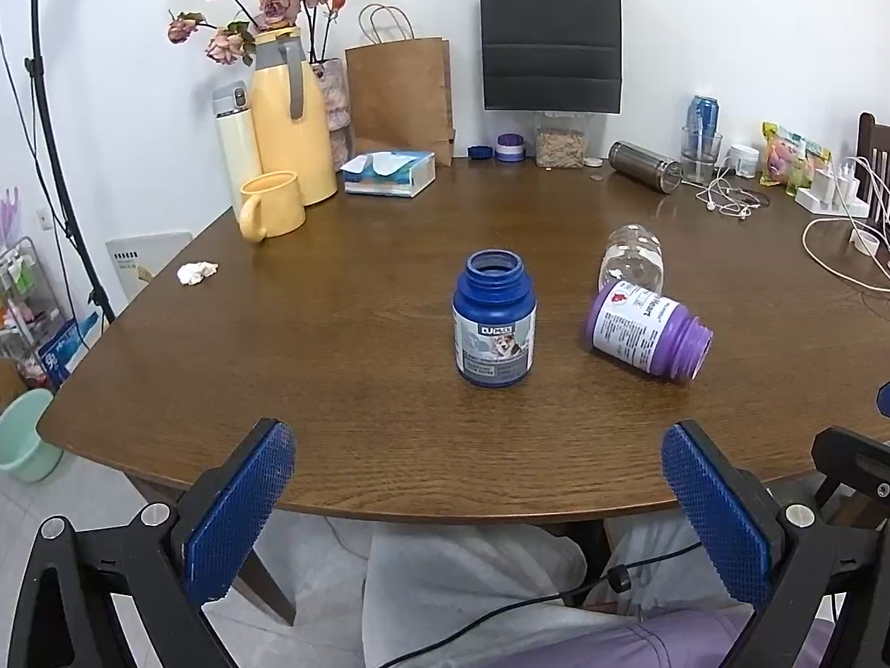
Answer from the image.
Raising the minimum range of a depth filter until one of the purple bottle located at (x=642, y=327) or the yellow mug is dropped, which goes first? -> The purple bottle.
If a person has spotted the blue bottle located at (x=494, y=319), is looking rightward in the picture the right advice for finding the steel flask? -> Yes.
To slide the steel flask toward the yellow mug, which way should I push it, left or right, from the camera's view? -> Left.
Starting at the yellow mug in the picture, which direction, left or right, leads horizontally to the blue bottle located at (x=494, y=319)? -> Right.
